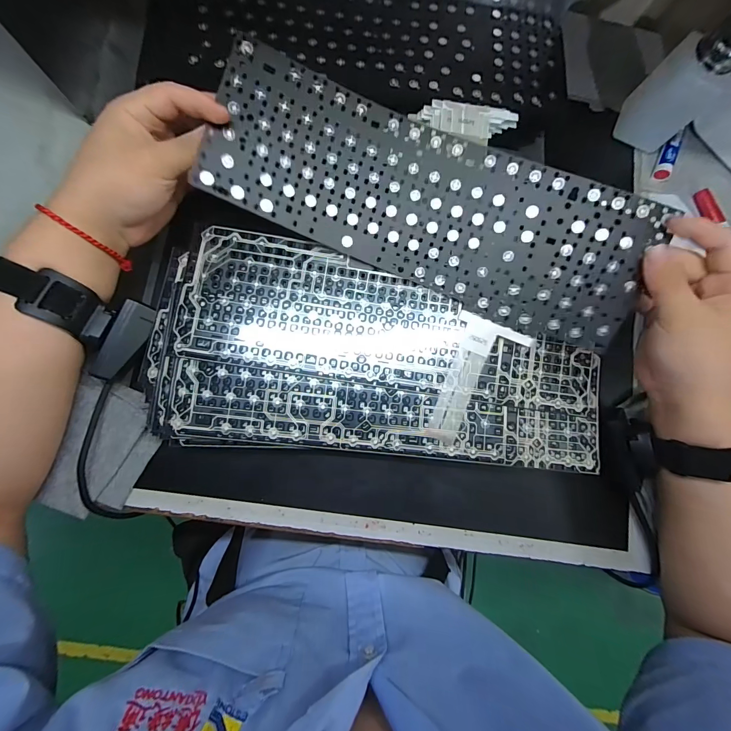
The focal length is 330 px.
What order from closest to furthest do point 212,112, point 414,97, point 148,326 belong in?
point 212,112 < point 148,326 < point 414,97

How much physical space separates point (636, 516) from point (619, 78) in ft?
1.64

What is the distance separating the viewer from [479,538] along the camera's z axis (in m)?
0.31

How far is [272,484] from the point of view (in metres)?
0.30

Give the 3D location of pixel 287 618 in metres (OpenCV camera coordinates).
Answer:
(-0.059, 0.191, 0.252)

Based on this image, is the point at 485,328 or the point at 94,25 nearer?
the point at 485,328

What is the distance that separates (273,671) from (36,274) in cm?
30.6

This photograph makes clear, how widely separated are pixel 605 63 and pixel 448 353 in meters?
0.43

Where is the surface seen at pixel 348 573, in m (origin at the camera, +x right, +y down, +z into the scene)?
(-0.015, 0.191, 0.306)

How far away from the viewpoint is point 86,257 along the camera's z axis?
0.834 ft

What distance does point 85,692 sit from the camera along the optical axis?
7.20 inches

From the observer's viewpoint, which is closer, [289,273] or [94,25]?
[289,273]

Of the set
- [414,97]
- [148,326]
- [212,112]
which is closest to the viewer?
[212,112]

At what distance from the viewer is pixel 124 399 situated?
288mm

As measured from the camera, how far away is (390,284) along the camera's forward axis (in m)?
0.30

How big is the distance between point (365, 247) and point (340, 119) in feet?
0.34

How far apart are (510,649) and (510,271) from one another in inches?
11.39

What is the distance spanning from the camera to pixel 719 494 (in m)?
0.25

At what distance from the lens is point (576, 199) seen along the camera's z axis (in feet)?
0.87

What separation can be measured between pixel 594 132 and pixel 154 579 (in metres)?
0.94

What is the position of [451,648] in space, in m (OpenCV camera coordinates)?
(0.065, 0.212, 0.251)

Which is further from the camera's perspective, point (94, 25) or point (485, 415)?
point (94, 25)

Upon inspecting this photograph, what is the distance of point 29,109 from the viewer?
1.056 feet
